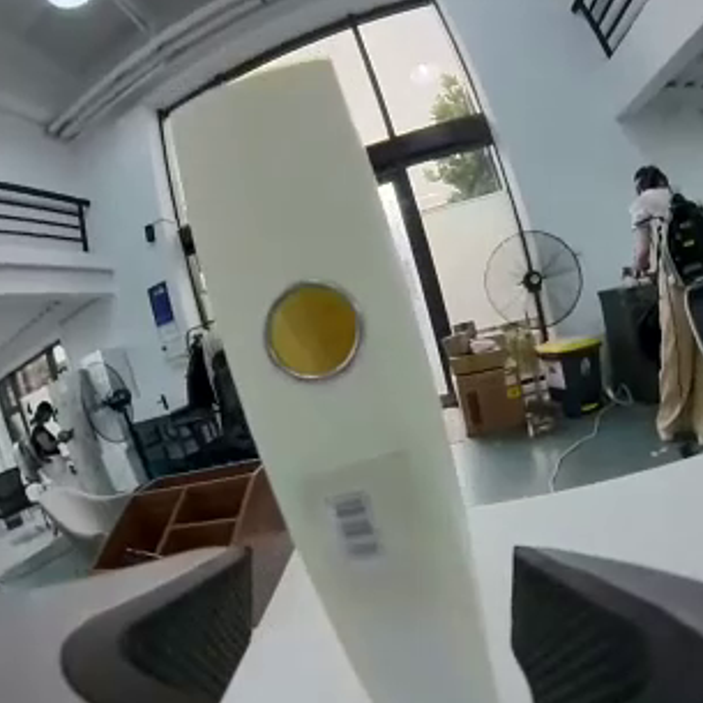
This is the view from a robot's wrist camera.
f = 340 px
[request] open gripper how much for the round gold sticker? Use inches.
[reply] 1.1 inches
